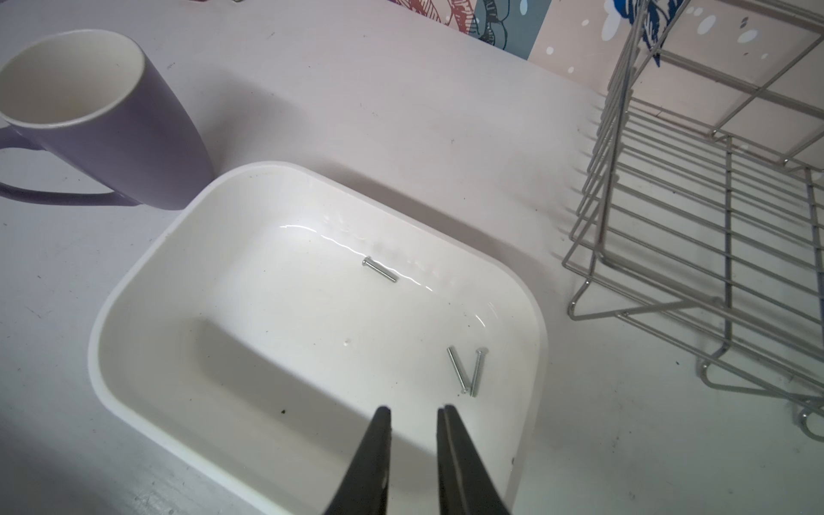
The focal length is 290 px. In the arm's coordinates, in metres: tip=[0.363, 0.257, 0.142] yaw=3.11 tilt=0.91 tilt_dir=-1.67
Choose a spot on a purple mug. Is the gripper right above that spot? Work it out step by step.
Purple mug: at (150, 145)
Where the gripper would land: (396, 410)
Error right in the image ≈ -0.173 m
Error up in the image ≈ 0.146 m
Image right, in the arm's axes = (cos(yaw), sin(yaw)) = (cos(3.11), sin(3.11)) = (-1.000, 0.032)
Image up, in the arm's axes = (-sin(yaw), cos(yaw)) = (-0.032, -1.000)
Move = error right * image right + error up * image up = -0.173 * (-1.000, 0.032) + 0.146 * (-0.032, -1.000) = (0.168, -0.152) m
Target = tip + move = (0.363, 0.257) + (0.168, -0.152) = (0.531, 0.105) m
Length of the move = sqrt(0.168^2 + (-0.152)^2) = 0.227 m
Lined up (within 0.02 m)? 0.227 >= 0.02, so no
